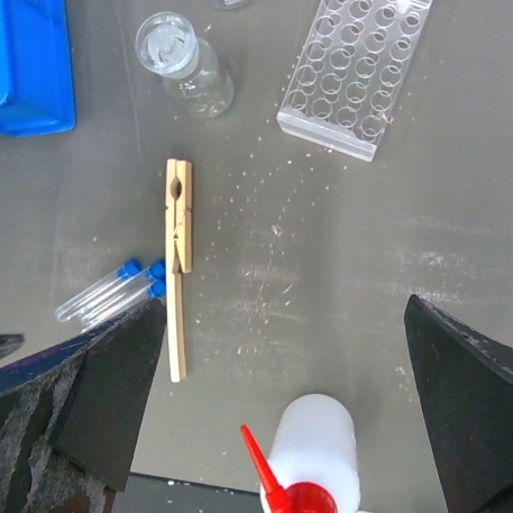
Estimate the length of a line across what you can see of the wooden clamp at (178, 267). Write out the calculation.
True size ≈ 17.5 cm
Edge pixels: (178, 161), (178, 381)
Size in pixels = 381 − 161 = 220 px
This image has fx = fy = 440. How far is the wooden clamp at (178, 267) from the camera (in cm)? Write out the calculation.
Distance from the camera = focal length × true size / size in pixels = 440 × 17.5 / 220 = 35.0 cm
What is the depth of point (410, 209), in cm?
34.3
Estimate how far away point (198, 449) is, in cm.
36.1
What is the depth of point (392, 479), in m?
0.345
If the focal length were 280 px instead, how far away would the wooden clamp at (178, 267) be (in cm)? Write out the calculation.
Distance from the camera = focal length × true size / size in pixels = 280 × 17.5 / 220 = 22.3 cm
